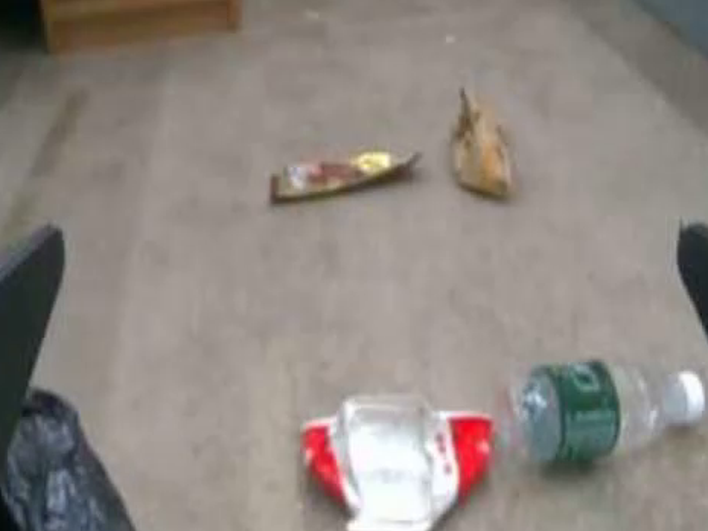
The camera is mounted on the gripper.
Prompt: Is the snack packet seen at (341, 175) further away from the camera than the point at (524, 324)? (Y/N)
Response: Y

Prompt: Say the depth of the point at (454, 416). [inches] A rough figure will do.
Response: 26 inches

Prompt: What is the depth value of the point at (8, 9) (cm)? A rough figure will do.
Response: 168 centimetres

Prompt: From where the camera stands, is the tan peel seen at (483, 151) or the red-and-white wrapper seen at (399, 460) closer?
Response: the red-and-white wrapper

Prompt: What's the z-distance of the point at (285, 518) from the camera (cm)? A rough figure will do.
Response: 61 centimetres

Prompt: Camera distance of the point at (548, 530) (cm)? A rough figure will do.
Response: 59 centimetres

